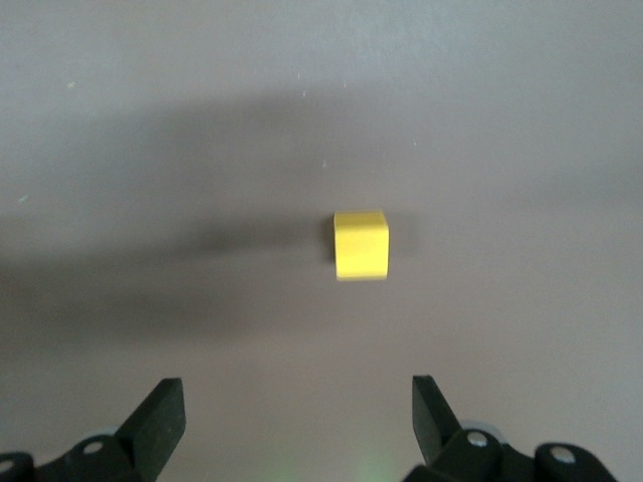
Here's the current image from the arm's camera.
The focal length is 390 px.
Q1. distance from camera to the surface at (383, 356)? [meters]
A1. 0.48 meters

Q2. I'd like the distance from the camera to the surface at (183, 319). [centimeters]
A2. 46 centimeters

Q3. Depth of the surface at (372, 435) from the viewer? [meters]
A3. 0.54 meters

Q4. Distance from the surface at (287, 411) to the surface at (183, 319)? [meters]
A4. 0.19 meters

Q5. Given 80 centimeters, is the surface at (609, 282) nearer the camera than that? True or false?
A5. true

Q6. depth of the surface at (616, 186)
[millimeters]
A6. 390 millimeters

